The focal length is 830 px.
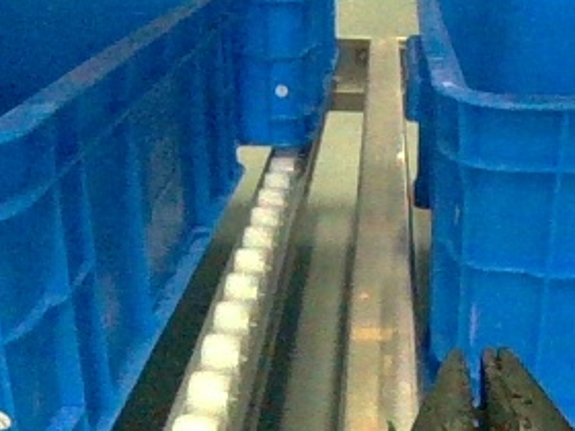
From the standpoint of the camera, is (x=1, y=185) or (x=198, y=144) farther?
(x=198, y=144)

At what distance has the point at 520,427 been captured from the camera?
79 millimetres

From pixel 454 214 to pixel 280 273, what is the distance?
0.241 meters

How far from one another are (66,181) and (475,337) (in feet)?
0.599

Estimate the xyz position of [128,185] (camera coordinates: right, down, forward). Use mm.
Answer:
(-76, -15, 418)

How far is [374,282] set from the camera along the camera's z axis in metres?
0.508

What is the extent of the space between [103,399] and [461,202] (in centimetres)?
18.3

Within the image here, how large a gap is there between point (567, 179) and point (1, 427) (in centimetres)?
23.4

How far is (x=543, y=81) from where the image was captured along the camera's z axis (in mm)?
634

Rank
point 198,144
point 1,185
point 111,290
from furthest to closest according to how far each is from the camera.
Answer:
point 198,144, point 111,290, point 1,185

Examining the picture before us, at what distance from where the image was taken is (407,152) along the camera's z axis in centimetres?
71.6

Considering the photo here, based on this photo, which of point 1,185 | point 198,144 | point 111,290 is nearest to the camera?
point 1,185

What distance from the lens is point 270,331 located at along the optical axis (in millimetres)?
513

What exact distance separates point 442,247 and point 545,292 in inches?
2.05

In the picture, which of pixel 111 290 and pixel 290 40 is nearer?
pixel 111 290

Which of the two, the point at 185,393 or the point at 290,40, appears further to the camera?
the point at 290,40

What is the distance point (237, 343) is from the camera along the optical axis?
0.476 m

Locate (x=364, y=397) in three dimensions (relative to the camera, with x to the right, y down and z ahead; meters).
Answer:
(0.038, 0.089, 0.409)

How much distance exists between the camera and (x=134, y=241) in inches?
16.89

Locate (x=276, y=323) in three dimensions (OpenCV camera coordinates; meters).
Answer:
(-0.006, 0.067, 0.527)

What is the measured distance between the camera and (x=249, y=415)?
436 mm

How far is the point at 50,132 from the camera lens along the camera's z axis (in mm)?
312

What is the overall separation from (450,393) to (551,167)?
0.814ft
